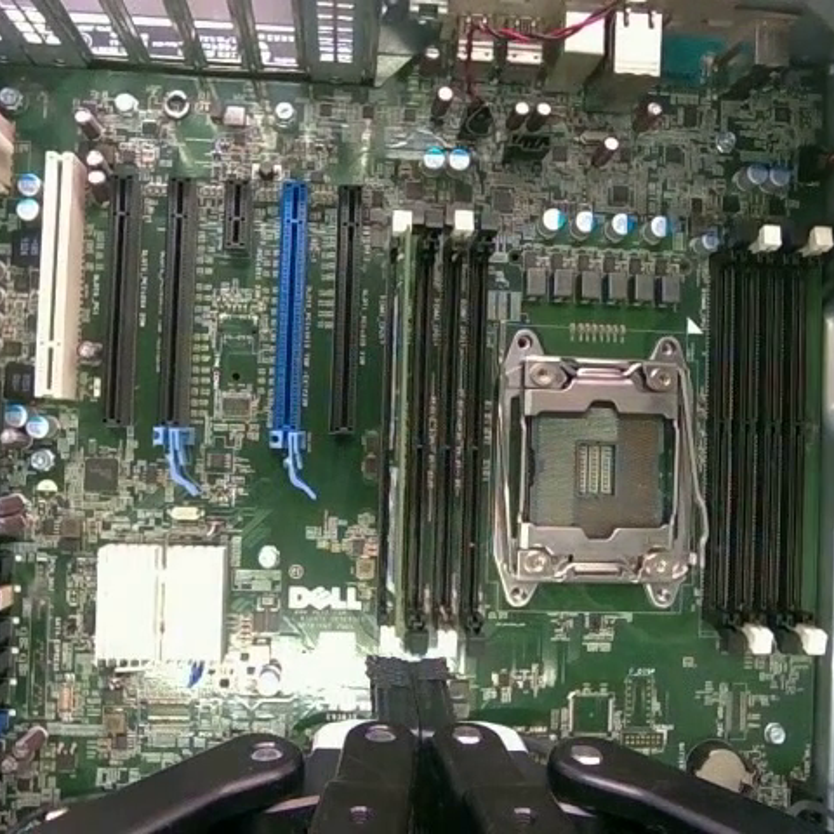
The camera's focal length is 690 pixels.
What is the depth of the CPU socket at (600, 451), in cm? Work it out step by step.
Actual size: about 8.3 cm
Edges: (599, 582), (601, 359)
Size in the image = sqrt((601 - 599)^2 + (582 - 359)^2) = 223 px
Depth = focal length * actual size / size in the image = 690 * 8.3 / 223 = 25.7 cm
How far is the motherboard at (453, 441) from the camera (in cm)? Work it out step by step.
Actual size: about 30.6 cm
Edges: (5, 445), (818, 438)
Size in the image = sqrt((818 - 5)^2 + (445 - 438)^2) = 813 px
Depth = focal length * actual size / size in the image = 690 * 30.6 / 813 = 26.0 cm
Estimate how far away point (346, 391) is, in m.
0.253
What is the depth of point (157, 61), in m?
0.249
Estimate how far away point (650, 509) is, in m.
0.258
